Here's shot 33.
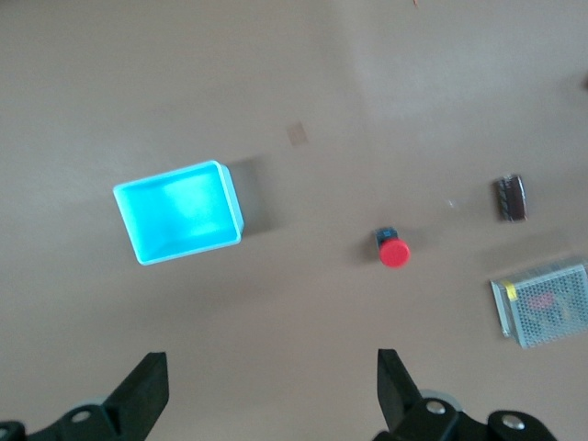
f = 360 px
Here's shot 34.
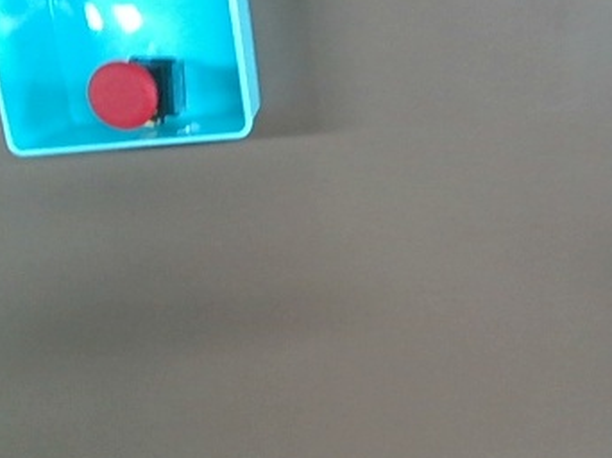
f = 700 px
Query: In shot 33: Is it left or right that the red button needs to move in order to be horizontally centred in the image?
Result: left
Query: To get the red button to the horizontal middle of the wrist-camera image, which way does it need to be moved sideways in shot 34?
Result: right
